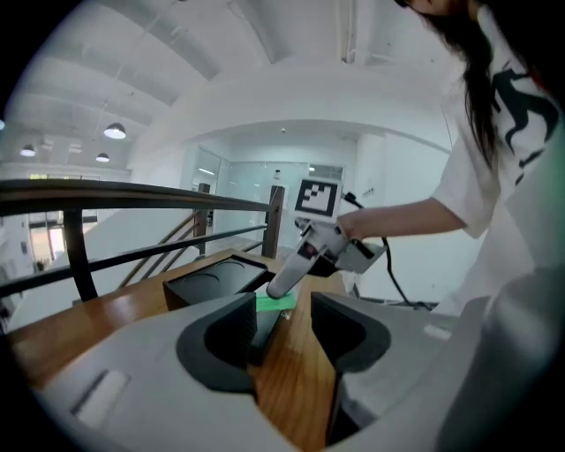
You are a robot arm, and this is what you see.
> Distance from the point at x=381, y=140 to the point at x=192, y=268? Give it in m.
2.22 m
> How far from the point at x=365, y=282 is the green package at x=275, y=303? Give it in m.
1.70 m
> Between the point at x=365, y=282 and the point at x=282, y=224, which is further from where the shot was taken?
the point at x=282, y=224
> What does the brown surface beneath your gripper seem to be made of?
It seems to be made of wood.
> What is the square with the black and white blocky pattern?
It is a visual marker, like those used for tracking.
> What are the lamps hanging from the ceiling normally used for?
Lighting the room
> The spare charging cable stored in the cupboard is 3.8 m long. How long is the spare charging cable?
3.8 m
> I'd like to know how much farther the point at x=381, y=140 is than the green package at x=275, y=303 from where the camera is. Give it in m.
1.15 m
